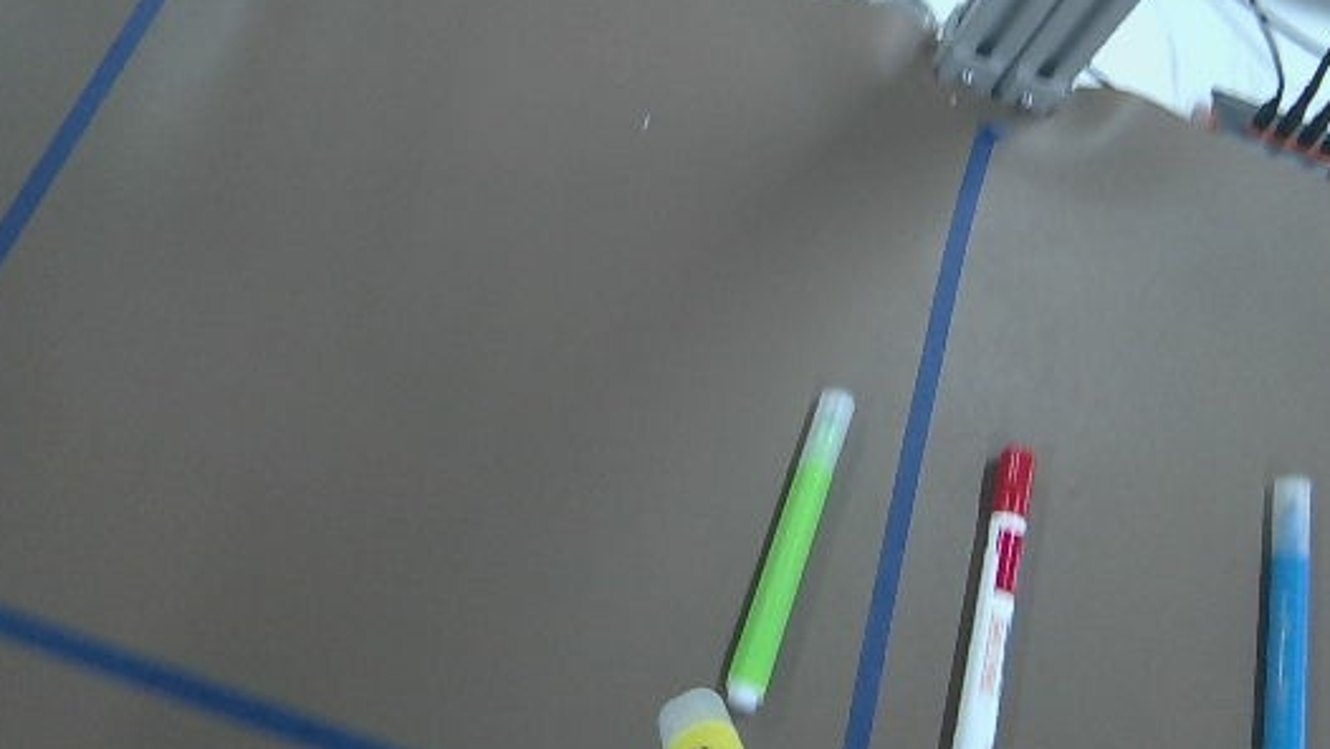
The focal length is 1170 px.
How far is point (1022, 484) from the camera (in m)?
0.513
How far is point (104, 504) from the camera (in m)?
0.458
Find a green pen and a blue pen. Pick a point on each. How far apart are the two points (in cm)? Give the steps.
Green pen: pixel (830, 423), depth ≈ 51.3 cm
Blue pen: pixel (1290, 492), depth ≈ 53.3 cm
Offset in the image plane ≈ 21.5 cm
Depth offset = 53.3 − 51.3 = 2.0 cm
Straight-line distance = √(offset in the image plane² + depth offset²) = √(21.5² + 2.0²) = 21.6 cm
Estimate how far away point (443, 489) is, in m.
0.482
